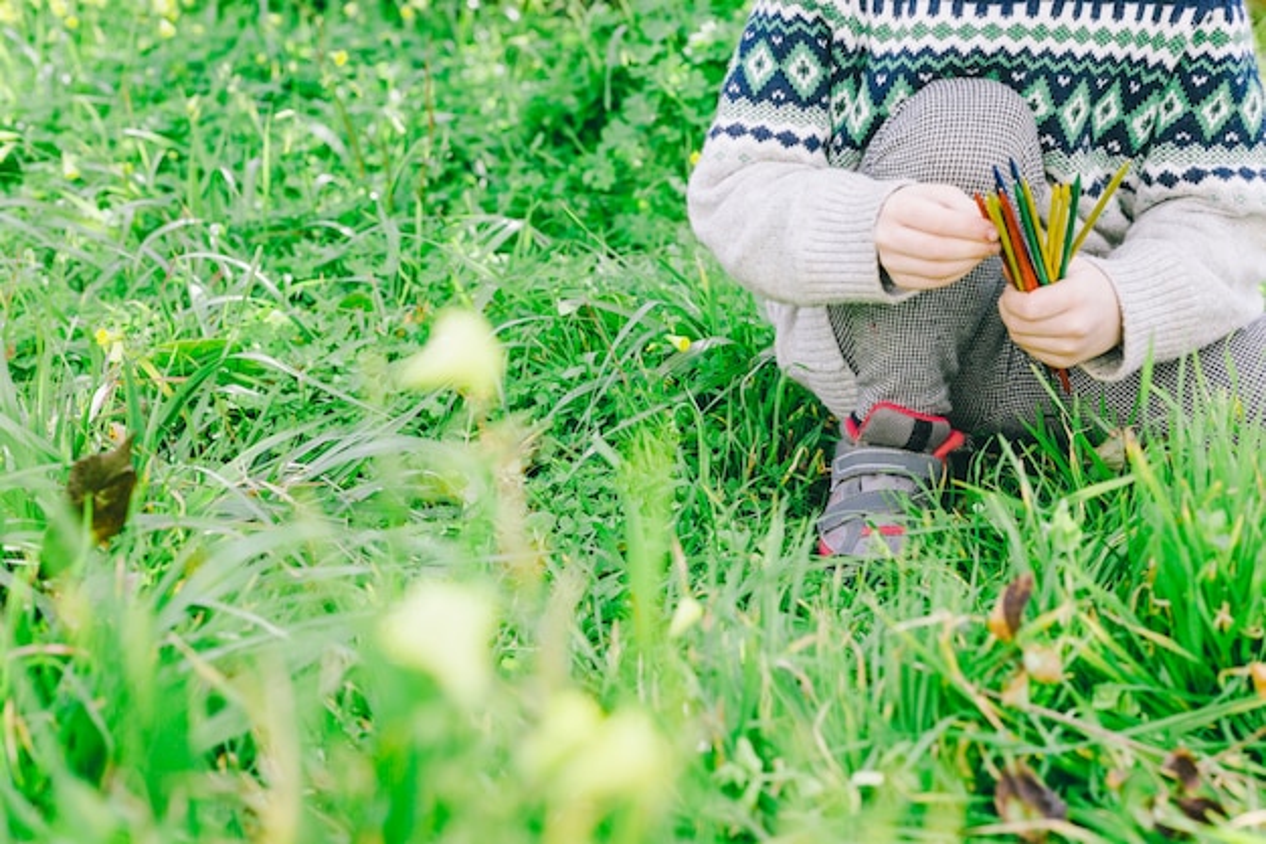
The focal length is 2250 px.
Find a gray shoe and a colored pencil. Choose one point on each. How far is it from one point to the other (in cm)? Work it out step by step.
Gray shoe: at (882, 478), depth ≈ 159.6 cm
Colored pencil: at (1038, 239), depth ≈ 146.0 cm
Offset in the image plane ≈ 18.0 cm
Depth offset = 159.6 - 146.0 = 13.6 cm
Distance = √(offset in the image plane² + depth offset²) = √(18.0² + 13.6²) = 22.6 cm
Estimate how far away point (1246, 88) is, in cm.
159.8
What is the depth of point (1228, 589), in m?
1.313
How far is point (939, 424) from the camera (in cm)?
162.1
